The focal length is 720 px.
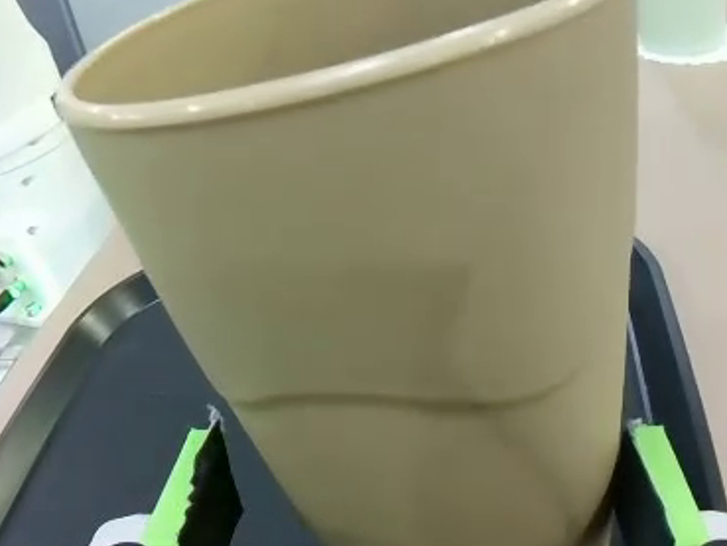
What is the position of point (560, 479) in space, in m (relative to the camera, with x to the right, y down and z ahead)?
(0.031, 0.033, 0.107)

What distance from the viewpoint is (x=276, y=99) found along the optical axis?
0.212 ft

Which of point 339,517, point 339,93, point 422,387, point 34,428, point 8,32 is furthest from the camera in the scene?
point 8,32

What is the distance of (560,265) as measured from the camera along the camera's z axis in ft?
0.267

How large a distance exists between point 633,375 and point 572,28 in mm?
182

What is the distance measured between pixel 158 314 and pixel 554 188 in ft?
0.933

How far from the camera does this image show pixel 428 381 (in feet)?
0.283

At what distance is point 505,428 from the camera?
0.310 ft

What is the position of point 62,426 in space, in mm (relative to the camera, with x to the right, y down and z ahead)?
(-128, 65, 281)

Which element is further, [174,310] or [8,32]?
[8,32]

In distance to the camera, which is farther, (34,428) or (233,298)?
(34,428)

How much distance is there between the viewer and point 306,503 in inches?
4.63

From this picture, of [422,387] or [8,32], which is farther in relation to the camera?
[8,32]

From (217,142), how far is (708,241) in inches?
10.63

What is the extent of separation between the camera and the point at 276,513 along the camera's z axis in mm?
220

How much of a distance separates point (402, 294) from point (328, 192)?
15mm

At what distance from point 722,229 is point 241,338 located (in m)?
0.265

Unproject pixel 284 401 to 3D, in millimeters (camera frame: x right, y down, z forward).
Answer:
(-11, 17, 95)

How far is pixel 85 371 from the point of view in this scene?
12.12 inches

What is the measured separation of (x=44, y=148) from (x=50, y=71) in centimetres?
6.9

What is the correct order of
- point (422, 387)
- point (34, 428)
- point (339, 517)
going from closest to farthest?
point (422, 387)
point (339, 517)
point (34, 428)

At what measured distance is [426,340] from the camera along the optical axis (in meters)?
0.082

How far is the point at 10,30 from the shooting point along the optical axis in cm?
52.1
